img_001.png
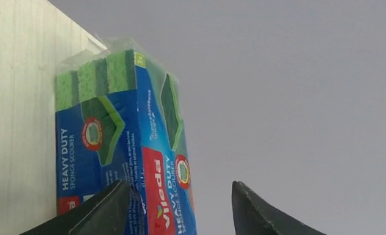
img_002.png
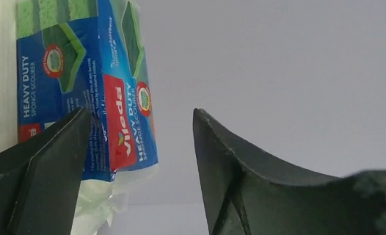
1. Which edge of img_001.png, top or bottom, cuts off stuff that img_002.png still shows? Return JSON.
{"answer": "bottom"}
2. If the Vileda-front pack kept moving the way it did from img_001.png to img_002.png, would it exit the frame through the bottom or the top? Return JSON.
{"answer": "the top"}
